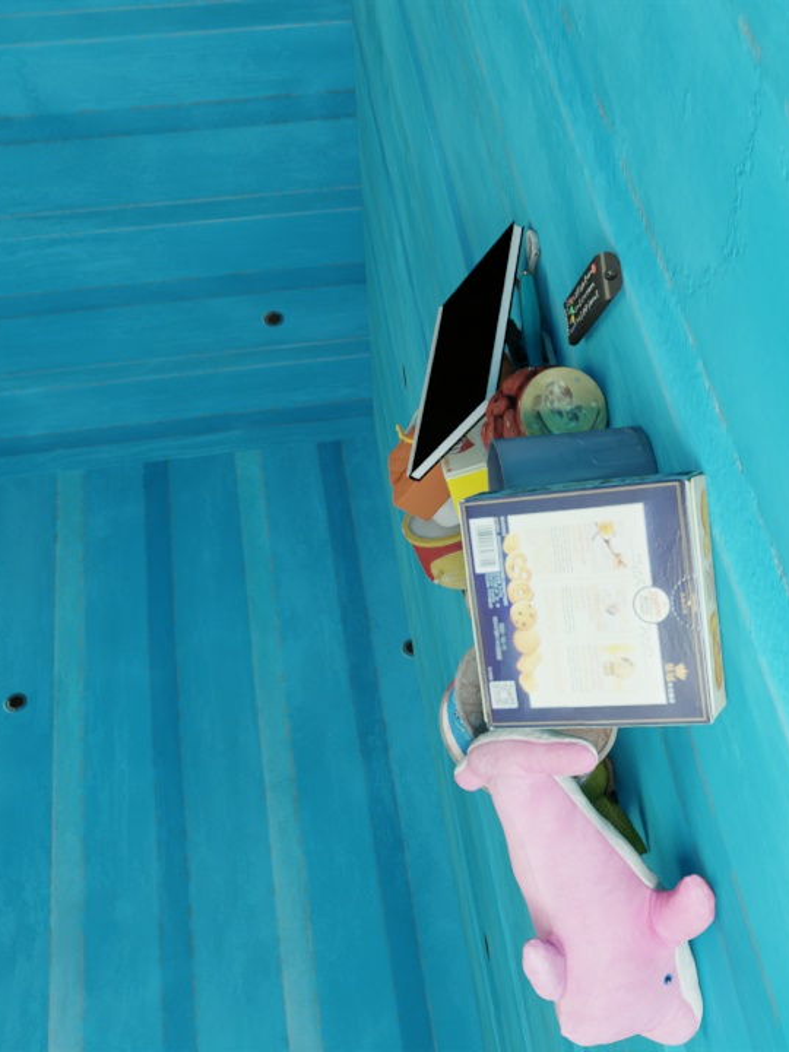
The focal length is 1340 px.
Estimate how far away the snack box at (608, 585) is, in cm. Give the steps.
Edges: (470, 602), (717, 602)
Actual size ≈ 14.7 cm
Size in pixels = 717 − 470 = 247 px
Depth = focal length × actual size / size in pixels = 1340 × 14.7 / 247 = 79.7 cm
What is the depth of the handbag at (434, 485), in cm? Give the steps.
Edges: (479, 403), (430, 519)
Actual size ≈ 13.2 cm
Size in pixels = √((479 − 430)² + (519 − 403)²) = 126 px
Depth = focal length × actual size / size in pixels = 1340 × 13.2 / 126 = 140.4 cm
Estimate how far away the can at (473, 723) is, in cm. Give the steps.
Edges: (453, 675), (606, 760)
Actual size ≈ 13.3 cm
Size in pixels = √((606 − 453)² + (760 − 675)²) = 175 px
Depth = focal length × actual size / size in pixels = 1340 × 13.3 / 175 = 101.8 cm
